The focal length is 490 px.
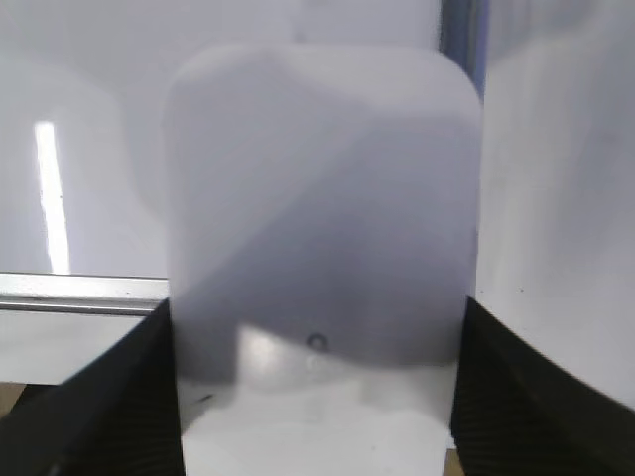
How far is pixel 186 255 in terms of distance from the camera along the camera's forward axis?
0.098m

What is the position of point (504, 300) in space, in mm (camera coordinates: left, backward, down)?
(-88, -233, 39)

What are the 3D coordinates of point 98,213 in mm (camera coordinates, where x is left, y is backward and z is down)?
(107, -237, -3)

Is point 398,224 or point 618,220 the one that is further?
point 618,220

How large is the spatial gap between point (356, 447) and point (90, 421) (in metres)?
0.061

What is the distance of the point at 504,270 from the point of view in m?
0.230

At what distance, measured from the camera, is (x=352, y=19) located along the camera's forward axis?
210 millimetres

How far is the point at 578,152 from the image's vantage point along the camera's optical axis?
0.706 ft

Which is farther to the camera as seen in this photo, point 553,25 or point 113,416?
point 553,25

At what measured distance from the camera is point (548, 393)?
7.5 centimetres

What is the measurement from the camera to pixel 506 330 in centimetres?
9.5

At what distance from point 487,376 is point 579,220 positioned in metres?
0.160

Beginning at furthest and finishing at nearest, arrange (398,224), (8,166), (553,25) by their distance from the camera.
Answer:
(8,166) → (553,25) → (398,224)

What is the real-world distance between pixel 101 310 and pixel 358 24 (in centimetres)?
18.3

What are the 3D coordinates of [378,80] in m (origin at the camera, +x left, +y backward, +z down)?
(-0.011, -0.091, -0.026)

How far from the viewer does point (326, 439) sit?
0.352ft

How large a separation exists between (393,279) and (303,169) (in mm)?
29

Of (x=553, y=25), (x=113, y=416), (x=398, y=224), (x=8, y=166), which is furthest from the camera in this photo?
(x=8, y=166)

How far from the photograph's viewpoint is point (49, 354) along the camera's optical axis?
9.99 inches

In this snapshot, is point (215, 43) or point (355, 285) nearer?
point (355, 285)

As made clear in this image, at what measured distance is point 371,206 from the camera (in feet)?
0.314

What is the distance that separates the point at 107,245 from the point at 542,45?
21.8 cm
